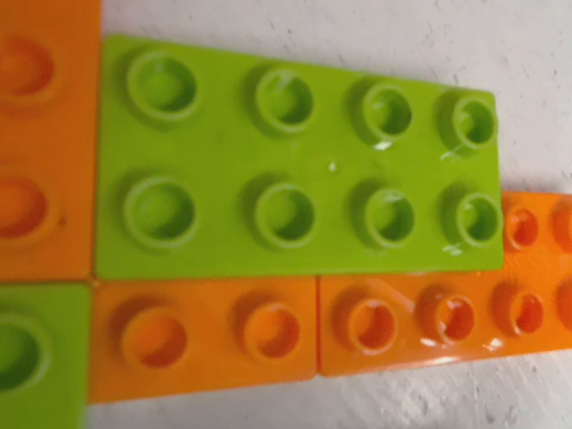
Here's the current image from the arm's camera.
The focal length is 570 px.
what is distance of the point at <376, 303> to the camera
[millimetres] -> 105 millimeters.
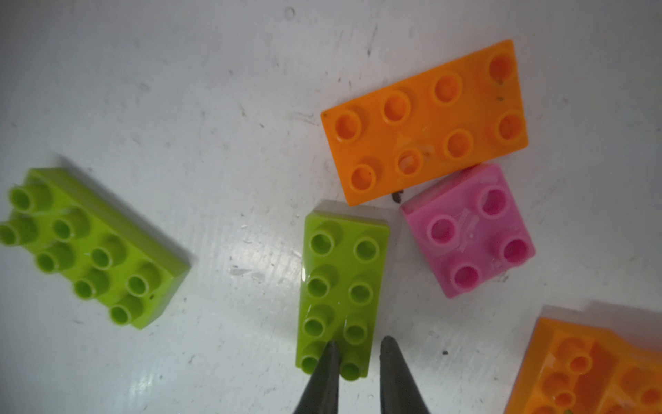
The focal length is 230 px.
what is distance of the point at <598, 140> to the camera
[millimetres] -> 81 millimeters.
